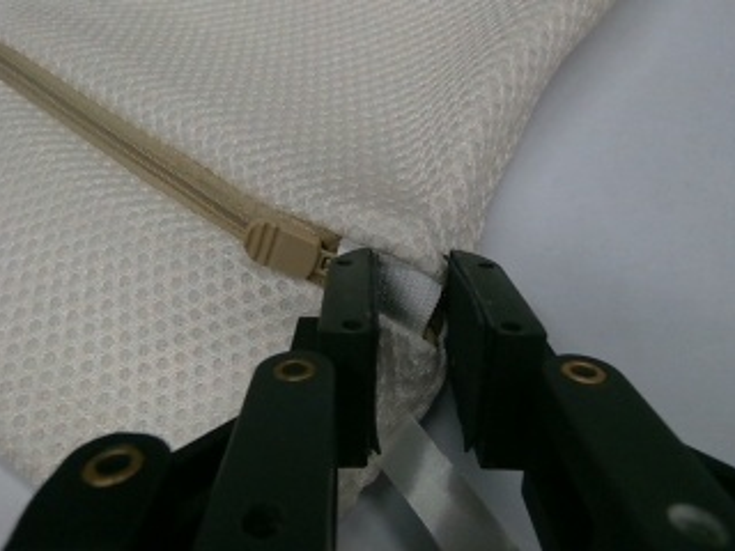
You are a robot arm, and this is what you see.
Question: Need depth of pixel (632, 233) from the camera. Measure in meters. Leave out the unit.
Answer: 0.122

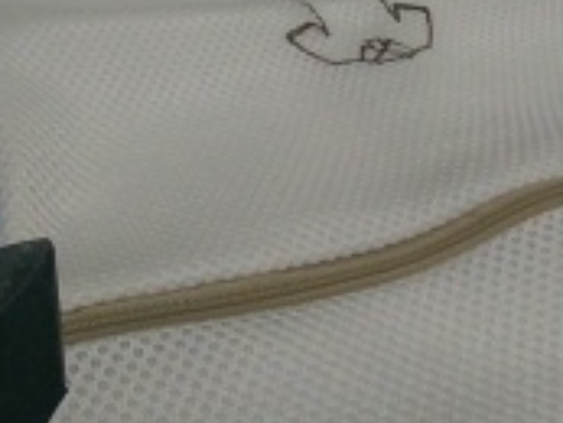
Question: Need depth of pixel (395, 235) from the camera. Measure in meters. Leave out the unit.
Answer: 0.211

